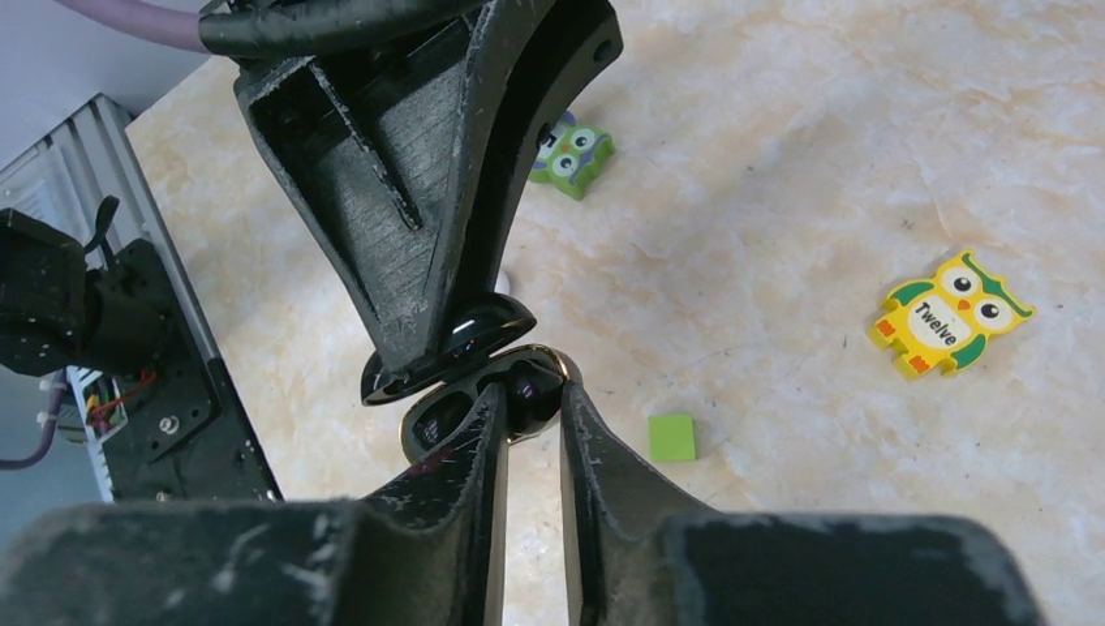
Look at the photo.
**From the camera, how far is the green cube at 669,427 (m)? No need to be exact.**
~0.32 metres

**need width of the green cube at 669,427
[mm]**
~25 millimetres

